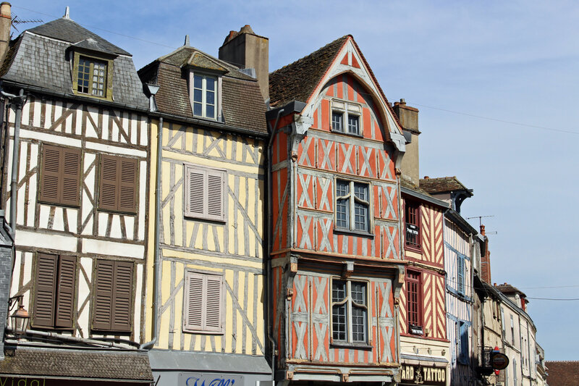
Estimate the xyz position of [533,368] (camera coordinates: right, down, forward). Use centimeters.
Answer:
(1320, 953, 4741)

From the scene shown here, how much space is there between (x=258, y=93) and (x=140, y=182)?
4.48 meters

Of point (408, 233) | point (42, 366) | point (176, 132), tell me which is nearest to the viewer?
point (42, 366)

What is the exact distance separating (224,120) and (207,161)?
117 cm

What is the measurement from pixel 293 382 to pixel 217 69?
7.69 m

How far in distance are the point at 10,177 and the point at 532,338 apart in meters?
38.0

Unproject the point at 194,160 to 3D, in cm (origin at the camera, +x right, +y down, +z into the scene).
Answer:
(-221, -76, 2030)

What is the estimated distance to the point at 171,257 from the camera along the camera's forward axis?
19.4m

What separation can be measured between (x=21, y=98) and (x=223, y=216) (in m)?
5.31

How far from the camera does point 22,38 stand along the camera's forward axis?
61.3ft

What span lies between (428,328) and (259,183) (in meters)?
7.58

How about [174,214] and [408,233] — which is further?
[408,233]

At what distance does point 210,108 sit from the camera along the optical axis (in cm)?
2109

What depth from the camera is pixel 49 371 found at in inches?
666

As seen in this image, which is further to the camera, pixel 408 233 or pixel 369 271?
pixel 408 233

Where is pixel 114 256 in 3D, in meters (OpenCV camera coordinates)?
(-3.72, 1.34, 18.59)

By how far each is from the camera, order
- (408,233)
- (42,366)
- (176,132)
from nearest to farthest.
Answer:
(42,366), (176,132), (408,233)

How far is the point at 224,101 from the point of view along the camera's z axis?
21.3 meters

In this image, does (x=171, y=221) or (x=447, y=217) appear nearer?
(x=171, y=221)

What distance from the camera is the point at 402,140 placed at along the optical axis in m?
22.8

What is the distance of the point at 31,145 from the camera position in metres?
18.0

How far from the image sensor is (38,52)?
18797 millimetres

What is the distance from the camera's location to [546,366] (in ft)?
221
